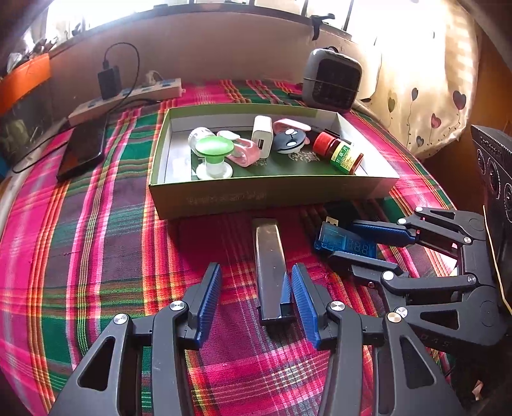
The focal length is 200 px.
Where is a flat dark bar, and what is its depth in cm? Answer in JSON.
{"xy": [270, 269], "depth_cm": 12.3}
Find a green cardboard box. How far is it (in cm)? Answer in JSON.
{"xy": [272, 197], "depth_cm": 14.7}
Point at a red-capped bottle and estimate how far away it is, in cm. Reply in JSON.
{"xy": [339, 154], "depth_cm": 19.3}
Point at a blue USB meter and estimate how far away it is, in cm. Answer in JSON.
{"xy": [347, 242], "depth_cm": 14.0}
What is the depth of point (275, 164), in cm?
19.9
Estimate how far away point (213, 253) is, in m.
0.134
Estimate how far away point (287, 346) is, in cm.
10.2
